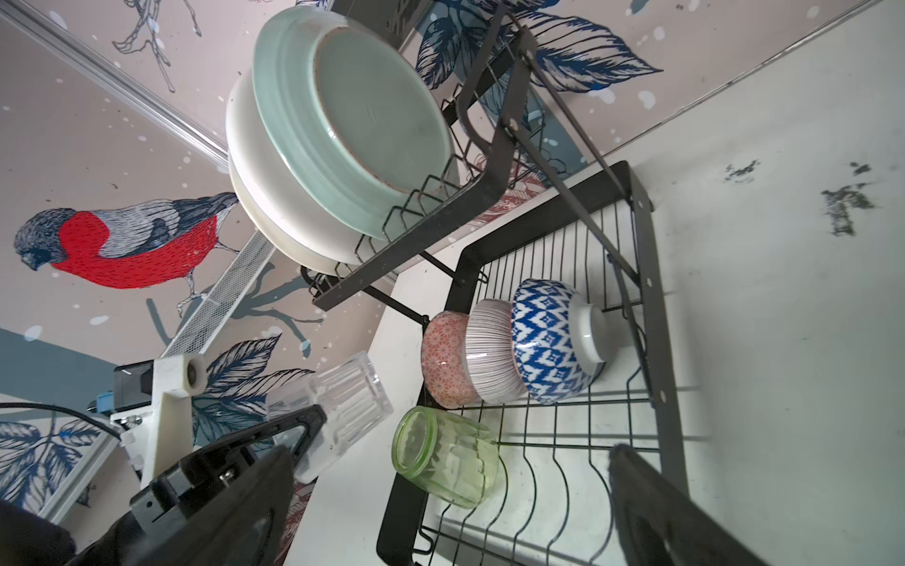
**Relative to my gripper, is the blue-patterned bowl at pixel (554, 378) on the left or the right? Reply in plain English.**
Hmm, right.

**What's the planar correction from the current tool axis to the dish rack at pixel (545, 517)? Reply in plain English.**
8.9 centimeters right and 22.8 centimeters down, then it's aligned.

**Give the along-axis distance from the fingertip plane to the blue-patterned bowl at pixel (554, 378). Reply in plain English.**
I'd say 14.3 centimeters.

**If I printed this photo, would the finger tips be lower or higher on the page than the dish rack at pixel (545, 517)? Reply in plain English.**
In the photo, the finger tips appear higher than the dish rack at pixel (545, 517).

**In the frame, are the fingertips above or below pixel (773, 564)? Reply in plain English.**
The fingertips appear above pixel (773, 564) in the frame.

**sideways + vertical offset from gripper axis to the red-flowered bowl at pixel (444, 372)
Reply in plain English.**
The alignment correction needed for the red-flowered bowl at pixel (444, 372) in the tool frame is 0.4 centimeters left and 16.6 centimeters down.

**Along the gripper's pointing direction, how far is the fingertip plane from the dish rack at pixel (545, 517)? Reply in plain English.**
Still 10.5 centimeters.

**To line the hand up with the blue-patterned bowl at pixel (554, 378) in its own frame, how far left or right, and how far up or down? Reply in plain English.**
To center the blue-patterned bowl at pixel (554, 378) on the tool axis, the gripper moves 9.0 centimeters right and 10.5 centimeters down.

